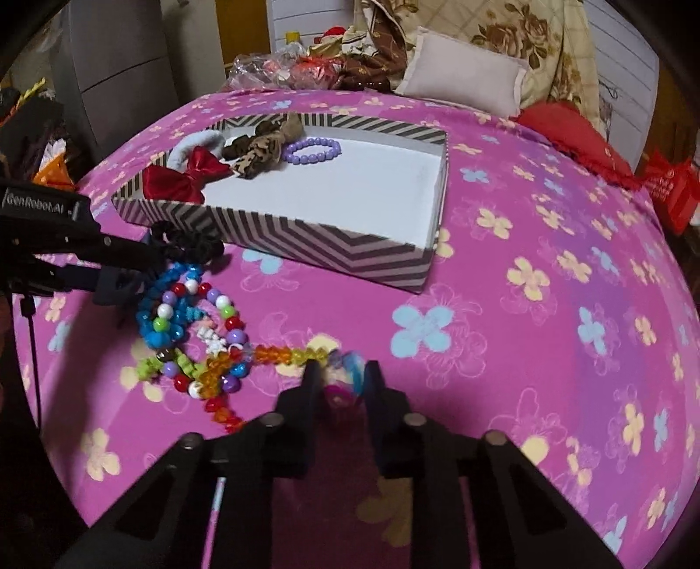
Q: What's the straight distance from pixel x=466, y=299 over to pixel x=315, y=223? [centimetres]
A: 10.2 cm
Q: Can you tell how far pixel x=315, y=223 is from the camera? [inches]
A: Looks like 5.5 in.
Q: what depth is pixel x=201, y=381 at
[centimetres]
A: About 11.9 cm from the camera.
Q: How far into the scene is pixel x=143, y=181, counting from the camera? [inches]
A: Depth: 7.8 in.
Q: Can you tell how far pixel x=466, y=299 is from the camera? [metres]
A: It's about 0.155 m away.
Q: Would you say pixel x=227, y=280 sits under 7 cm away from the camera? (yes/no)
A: No.
